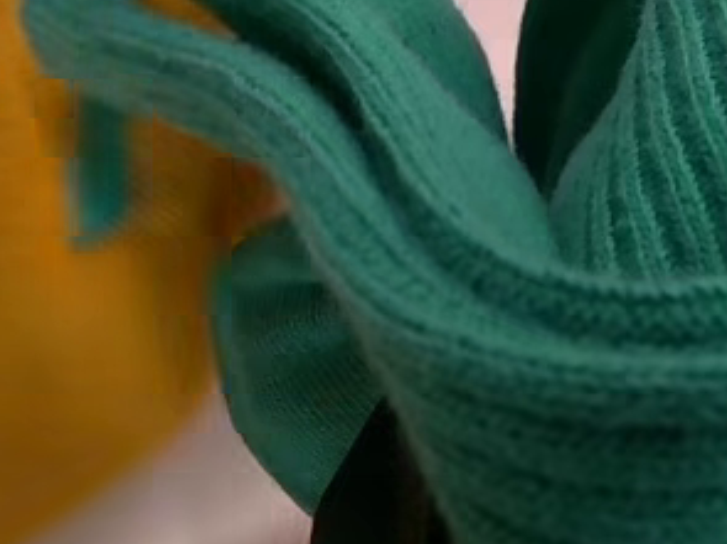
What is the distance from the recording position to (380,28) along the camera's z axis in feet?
0.20

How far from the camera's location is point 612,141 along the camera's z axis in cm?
6.3

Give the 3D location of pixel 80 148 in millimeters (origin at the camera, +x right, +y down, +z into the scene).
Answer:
(-39, -17, 137)

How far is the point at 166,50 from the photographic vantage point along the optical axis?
6.5cm

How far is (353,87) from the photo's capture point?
59mm

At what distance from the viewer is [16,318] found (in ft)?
0.46

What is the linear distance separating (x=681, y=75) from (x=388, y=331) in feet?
0.09

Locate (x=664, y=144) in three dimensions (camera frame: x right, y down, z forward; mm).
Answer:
(19, -8, 60)

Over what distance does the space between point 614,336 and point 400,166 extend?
16 mm

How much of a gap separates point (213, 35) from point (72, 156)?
7.7 centimetres

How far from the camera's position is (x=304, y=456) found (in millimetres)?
104

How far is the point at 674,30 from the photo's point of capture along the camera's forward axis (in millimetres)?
63

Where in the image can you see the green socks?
(666,274)

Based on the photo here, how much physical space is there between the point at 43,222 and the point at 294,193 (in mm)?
89

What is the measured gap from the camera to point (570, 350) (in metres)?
0.05
